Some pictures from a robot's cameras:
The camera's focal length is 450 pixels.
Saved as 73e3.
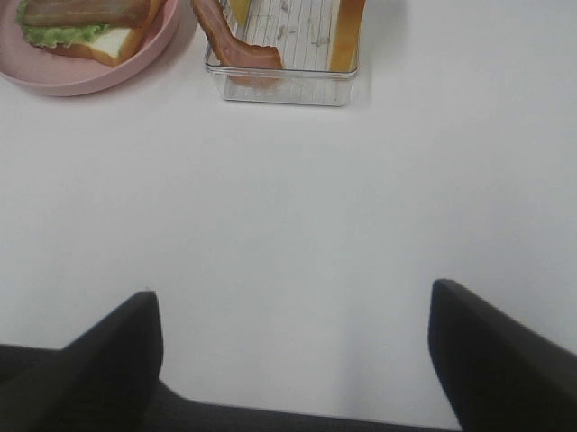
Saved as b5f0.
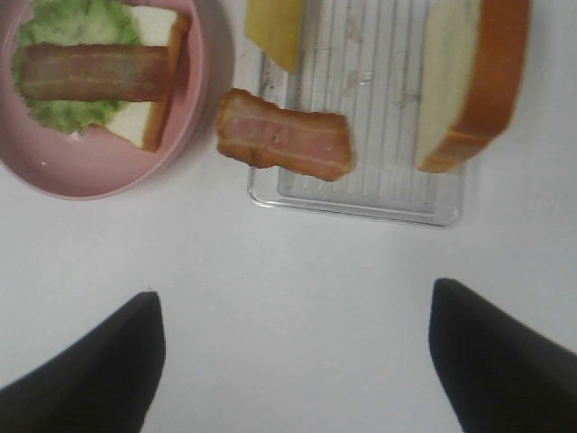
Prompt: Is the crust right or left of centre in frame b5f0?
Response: right

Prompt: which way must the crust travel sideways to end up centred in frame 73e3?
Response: right

